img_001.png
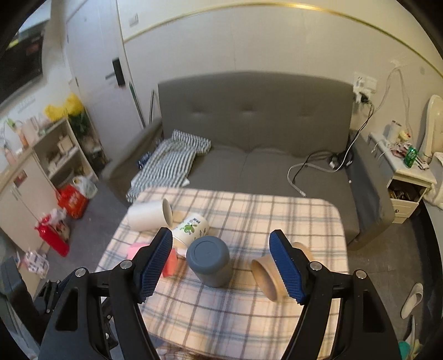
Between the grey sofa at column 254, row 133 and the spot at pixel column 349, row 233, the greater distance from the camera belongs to the grey sofa at column 254, row 133.
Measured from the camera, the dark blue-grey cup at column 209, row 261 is 23.4 centimeters away.
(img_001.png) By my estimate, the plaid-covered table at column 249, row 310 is 24.7 centimeters from the camera.
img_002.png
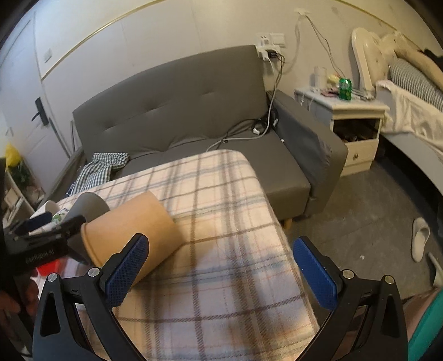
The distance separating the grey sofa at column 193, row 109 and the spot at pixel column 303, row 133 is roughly 53.3 centimeters.
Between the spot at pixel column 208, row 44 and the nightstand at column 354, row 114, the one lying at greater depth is the spot at pixel column 208, row 44.
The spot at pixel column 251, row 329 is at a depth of 10.8 centimeters.
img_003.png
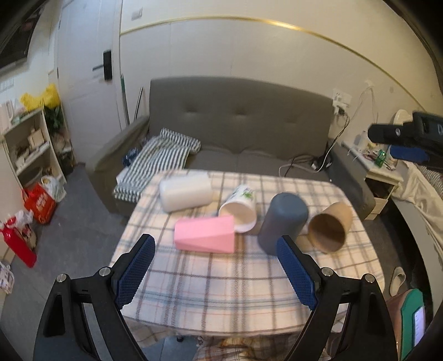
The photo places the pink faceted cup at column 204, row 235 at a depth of 25.5 centimeters.
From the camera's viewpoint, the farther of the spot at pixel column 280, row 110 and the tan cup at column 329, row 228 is the spot at pixel column 280, row 110.
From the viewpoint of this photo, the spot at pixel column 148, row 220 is 33.4 centimeters away.
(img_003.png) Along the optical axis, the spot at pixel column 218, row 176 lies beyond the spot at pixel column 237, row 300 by 24.5 centimeters.
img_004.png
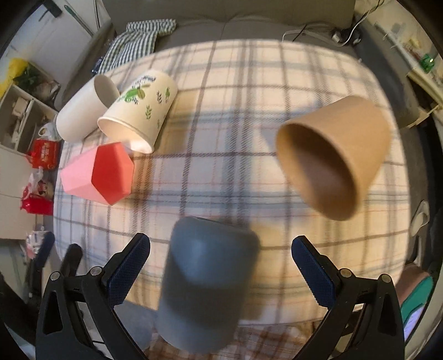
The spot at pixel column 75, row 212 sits 19.1 centimeters from the camera.
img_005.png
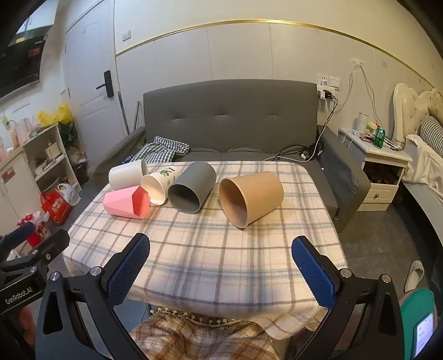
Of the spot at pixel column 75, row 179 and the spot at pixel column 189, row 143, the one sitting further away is the spot at pixel column 75, row 179.
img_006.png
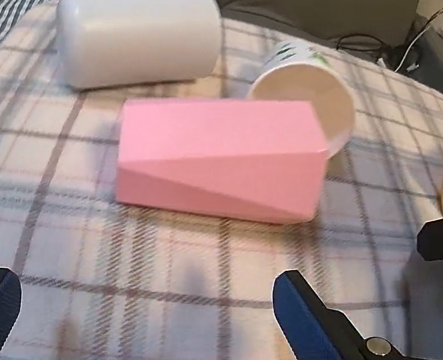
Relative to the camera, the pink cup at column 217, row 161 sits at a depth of 15.2 centimeters.
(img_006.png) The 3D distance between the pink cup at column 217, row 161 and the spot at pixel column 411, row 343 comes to 16.6 centimeters.
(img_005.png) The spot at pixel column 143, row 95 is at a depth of 104.3 centimeters.
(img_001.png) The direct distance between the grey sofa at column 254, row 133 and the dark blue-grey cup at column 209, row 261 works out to 80.2 centimeters.
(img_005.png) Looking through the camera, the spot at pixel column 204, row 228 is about 29.5 centimeters away.
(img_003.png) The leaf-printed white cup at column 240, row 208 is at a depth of 30.0 centimeters.
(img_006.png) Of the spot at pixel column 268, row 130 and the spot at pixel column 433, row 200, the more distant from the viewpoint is the spot at pixel column 433, row 200.
